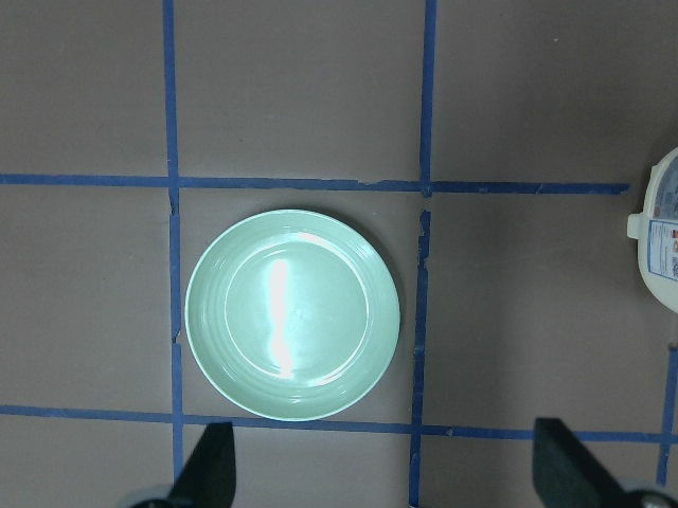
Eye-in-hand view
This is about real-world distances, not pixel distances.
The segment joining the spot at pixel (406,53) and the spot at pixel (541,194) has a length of 181 mm.
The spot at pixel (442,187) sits 463 mm from the camera.
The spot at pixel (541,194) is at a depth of 459 mm.
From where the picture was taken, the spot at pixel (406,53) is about 449 mm away.
